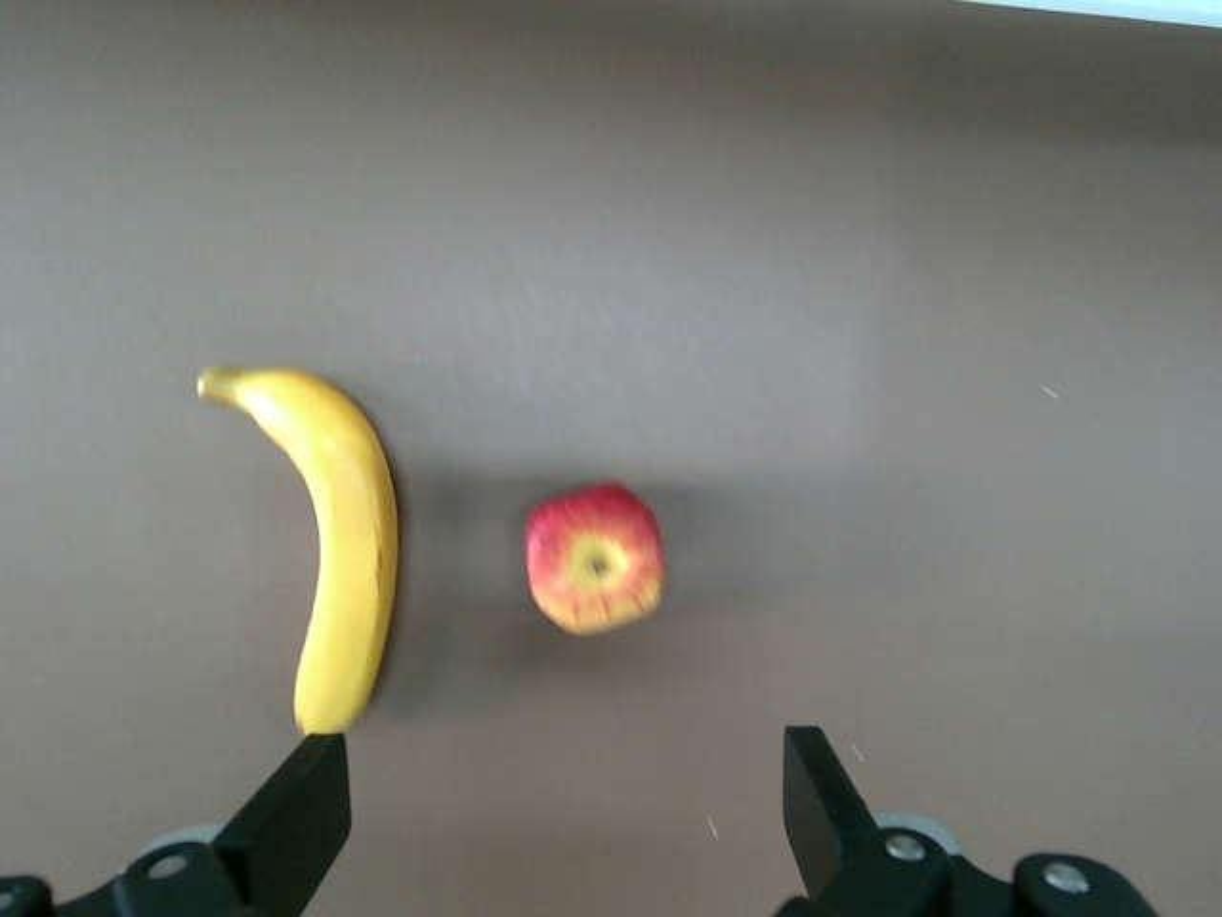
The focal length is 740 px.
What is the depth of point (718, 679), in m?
0.400
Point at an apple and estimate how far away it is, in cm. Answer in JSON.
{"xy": [596, 574], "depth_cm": 33.7}
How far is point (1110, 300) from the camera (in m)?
0.388
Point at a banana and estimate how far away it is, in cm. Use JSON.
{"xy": [298, 409], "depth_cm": 35.4}
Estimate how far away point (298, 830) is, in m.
0.127
